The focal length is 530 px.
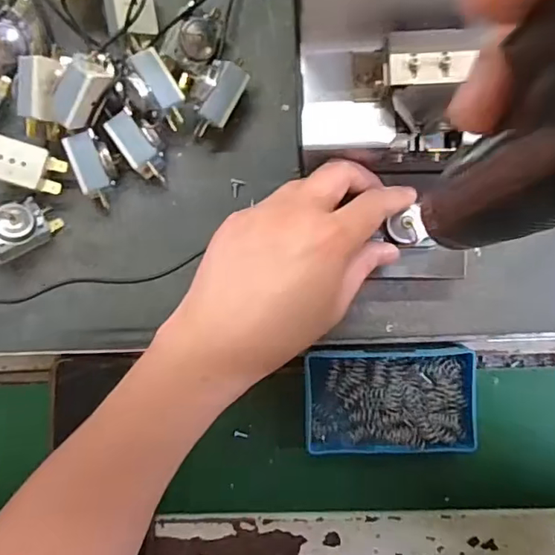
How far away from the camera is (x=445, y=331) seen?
1.192 ft

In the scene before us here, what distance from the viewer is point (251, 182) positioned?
36.7 cm

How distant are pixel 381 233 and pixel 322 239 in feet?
0.238

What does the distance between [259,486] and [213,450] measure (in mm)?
43

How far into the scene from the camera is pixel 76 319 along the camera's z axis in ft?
1.201

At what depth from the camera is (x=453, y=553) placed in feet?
1.254

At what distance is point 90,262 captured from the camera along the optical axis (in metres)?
0.365

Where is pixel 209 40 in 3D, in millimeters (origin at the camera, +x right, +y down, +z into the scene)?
(-45, -155, 349)

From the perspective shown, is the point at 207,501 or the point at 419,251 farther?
the point at 207,501

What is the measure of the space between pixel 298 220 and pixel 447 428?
196 mm

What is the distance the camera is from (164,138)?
14.43 inches

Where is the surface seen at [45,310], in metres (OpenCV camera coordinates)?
(-0.157, 0.022, 0.360)

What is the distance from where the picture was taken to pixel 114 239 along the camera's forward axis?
1.206 ft

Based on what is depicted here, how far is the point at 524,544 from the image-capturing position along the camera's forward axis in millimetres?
380

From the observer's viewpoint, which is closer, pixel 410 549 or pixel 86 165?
pixel 86 165

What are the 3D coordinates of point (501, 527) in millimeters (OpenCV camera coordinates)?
(160, 178, 381)

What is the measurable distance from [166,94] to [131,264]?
0.377 ft

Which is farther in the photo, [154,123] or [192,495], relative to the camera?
[192,495]

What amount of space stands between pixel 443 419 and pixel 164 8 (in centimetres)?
34.8

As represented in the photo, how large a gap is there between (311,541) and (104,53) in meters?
0.363

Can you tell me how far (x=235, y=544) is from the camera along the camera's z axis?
1.277 feet
